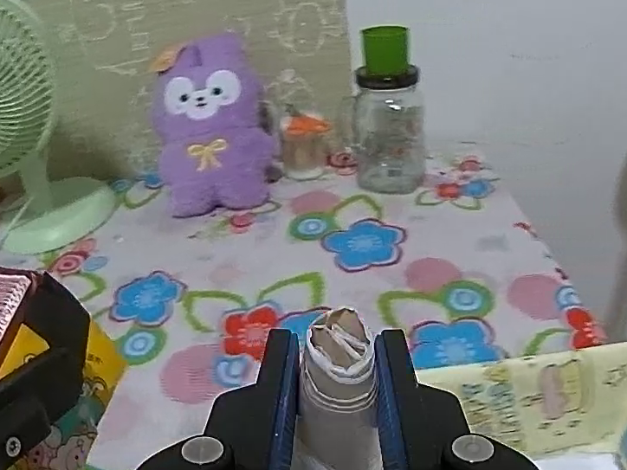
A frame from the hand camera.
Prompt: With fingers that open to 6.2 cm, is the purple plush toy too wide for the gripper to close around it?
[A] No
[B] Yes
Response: B

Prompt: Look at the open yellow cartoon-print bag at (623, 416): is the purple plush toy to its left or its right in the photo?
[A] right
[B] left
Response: B

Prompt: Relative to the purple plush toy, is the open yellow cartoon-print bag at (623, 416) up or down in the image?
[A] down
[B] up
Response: A

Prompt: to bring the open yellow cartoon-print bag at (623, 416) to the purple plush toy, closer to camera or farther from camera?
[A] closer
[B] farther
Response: B

